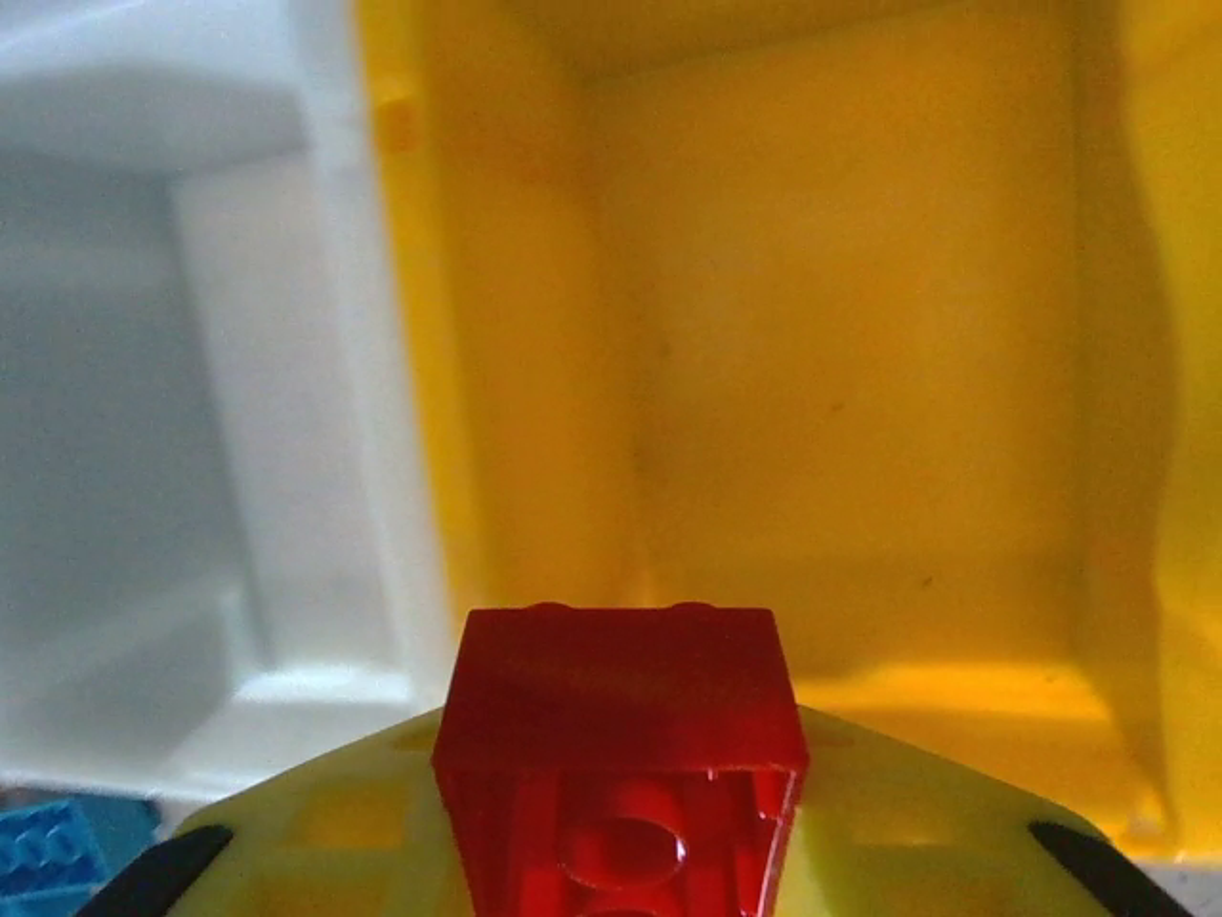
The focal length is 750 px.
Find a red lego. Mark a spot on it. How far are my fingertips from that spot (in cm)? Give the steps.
Where the fingertips would meet: pixel (624, 744), depth ≈ 9.3 cm
Red lego: pixel (621, 734), depth ≈ 7.0 cm
Forward = object depth - fingertip depth = 7.0 - 9.3 = -2.3 cm
Right of the fingertips ≈ -0.1 cm
Down from the fingertips ≈ -0.9 cm
Total distance = √(forward² + right² + down²) = √((-2.3)² + (-0.1)² + (-0.9)²) = 2.5 cm
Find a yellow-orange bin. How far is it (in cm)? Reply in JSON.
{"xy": [860, 383], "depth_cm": 16.5}
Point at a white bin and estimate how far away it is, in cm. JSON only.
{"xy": [231, 383], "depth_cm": 21.3}
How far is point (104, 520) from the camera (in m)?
0.189
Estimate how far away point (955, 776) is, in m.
0.070
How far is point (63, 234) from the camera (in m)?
0.178
